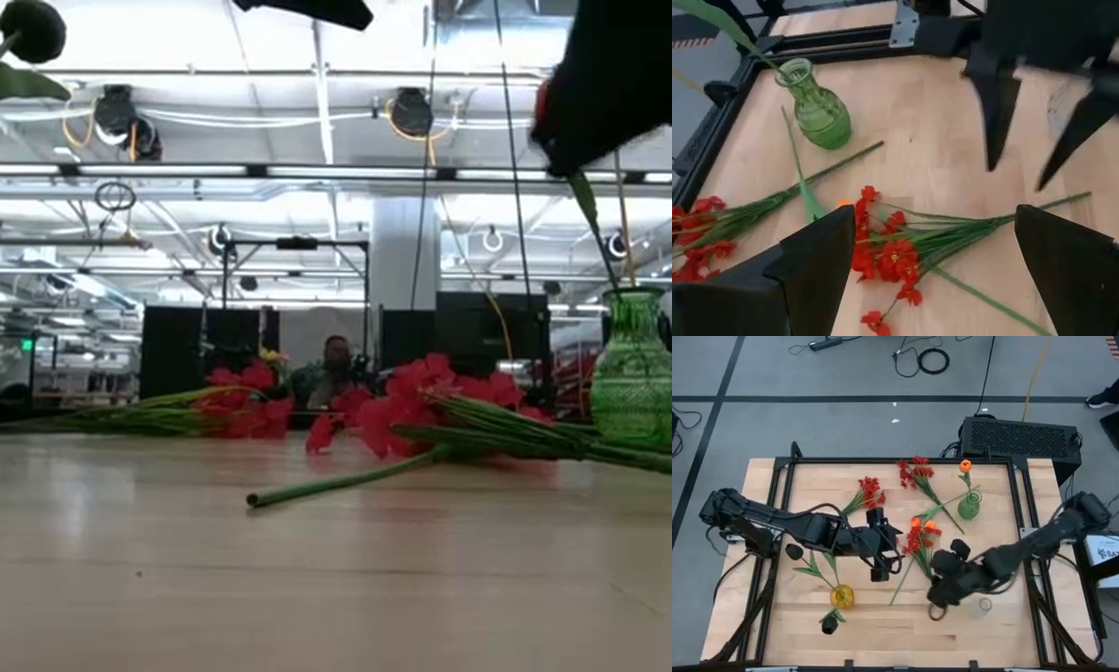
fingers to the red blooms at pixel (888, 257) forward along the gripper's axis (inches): 6.9
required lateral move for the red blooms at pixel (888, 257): left
